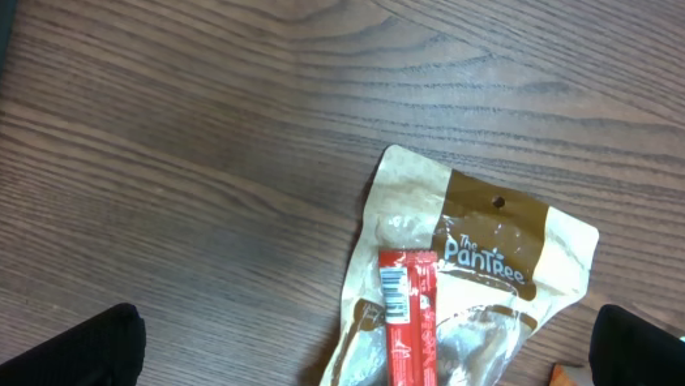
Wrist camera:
[request] Estimate how far from the lens the point at [671, 311] is.
a. 6.0 inches
b. 11.2 inches
[reply] b
[request] How far is the point at [201, 234] from where the picture was taken?
a. 10.6 inches
b. 103.0 inches
c. 22.7 inches
d. 48.3 inches
[reply] a
[request] So how far away from us is the point at [449, 209] in this picture?
a. 9.9 inches
b. 5.6 inches
[reply] a
[request] How far away from the viewer does the point at [658, 215] sit?
a. 19.6 inches
b. 10.7 inches
[reply] b
[request] What's the distance to the point at [99, 148] from the camera position?
a. 14.9 inches
b. 10.2 inches
[reply] b
[request] distance camera the point at [135, 60]
a. 20.0 inches
b. 9.8 inches
[reply] b
[request] Does the point at [303, 71] lie beyond 19 inches of the camera?
a. No
b. Yes
[reply] a
